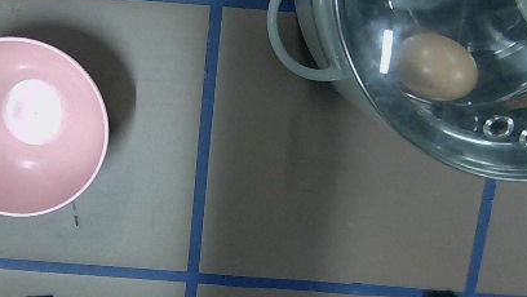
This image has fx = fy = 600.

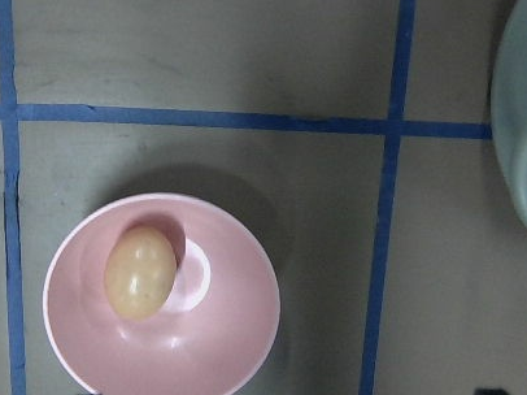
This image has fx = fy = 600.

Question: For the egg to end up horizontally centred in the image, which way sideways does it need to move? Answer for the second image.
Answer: right

